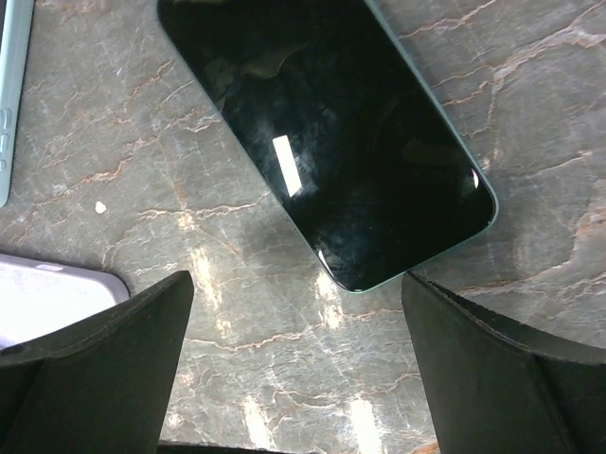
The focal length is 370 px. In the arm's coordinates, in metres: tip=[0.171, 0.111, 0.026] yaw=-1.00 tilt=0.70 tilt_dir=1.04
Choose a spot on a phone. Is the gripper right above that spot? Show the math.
Phone: pixel (320, 95)
Spot straight below the gripper: (310, 264)
Error right in the image: about 0.007 m
Error up in the image: about 0.070 m
Image right, in the arm's axes = (cos(yaw), sin(yaw)) = (cos(-1.00), sin(-1.00)) = (0.540, -0.841)
Image up, in the arm's axes = (-sin(yaw), cos(yaw)) = (0.841, 0.540)
Move = error right * image right + error up * image up = 0.007 * (0.540, -0.841) + 0.070 * (0.841, 0.540) = (0.063, 0.032) m
Target = tip + move = (0.171, 0.111) + (0.063, 0.032) = (0.234, 0.143) m
Distance to move = sqrt(0.063^2 + 0.032^2) = 0.071 m
Lined up (within 0.02 m)? 0.071 >= 0.02, so no
